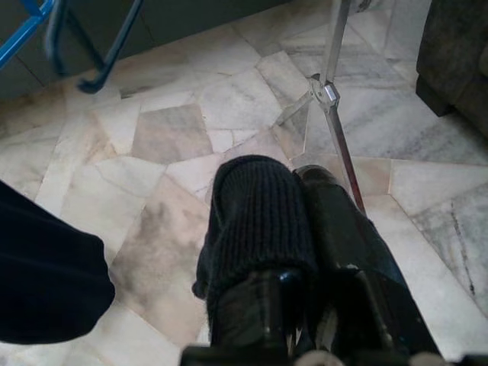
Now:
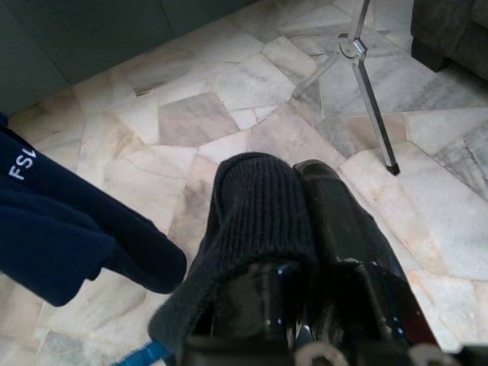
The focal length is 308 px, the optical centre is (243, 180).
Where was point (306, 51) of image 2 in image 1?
[304, 71]
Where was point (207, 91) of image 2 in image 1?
[191, 103]
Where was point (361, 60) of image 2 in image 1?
[334, 107]
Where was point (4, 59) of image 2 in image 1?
out of view
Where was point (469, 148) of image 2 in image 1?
[455, 214]
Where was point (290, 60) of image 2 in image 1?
[284, 80]
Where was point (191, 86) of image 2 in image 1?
[177, 95]
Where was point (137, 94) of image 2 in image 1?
[122, 97]
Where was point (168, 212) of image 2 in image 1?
[121, 232]
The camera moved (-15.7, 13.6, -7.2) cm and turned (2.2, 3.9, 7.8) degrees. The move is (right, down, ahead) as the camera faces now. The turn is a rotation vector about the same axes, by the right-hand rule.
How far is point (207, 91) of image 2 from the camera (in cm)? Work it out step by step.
Match in image 1: (191, 103)
Lens distortion: small
With the camera's turn undone = (191, 103) rotated by (-2.2, -3.9, -7.8) degrees = (160, 124)
Shift in x = 160 - 207 = -47 px
Pixels from centre = 160 - 243 = -83 px
Depth = (focal length * move right - pixels from centre * move ahead) / shift = (308 * (-15.7) - (-83) * (-7.2)) / (-47) = (-4835.6 - 597.6) / (-47) = -5433.2 / (-47) = 115.6 cm
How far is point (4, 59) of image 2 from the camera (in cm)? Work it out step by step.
Match in image 1: out of view, so can't triangulate
Estimated depth ~ 85.7 cm
